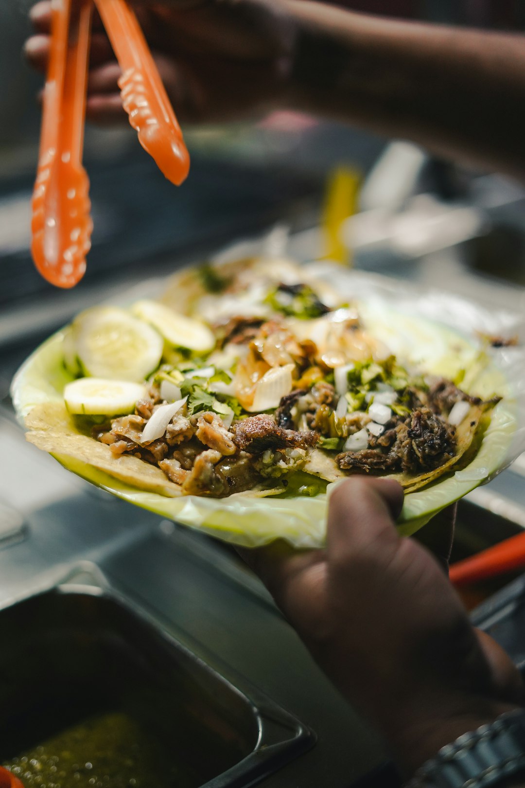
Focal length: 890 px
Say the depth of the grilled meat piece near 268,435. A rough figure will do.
35 centimetres.
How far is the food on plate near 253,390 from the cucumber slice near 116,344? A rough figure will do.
8 centimetres.
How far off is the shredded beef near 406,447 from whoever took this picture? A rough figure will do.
36 centimetres.
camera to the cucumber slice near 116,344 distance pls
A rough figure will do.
42 centimetres.
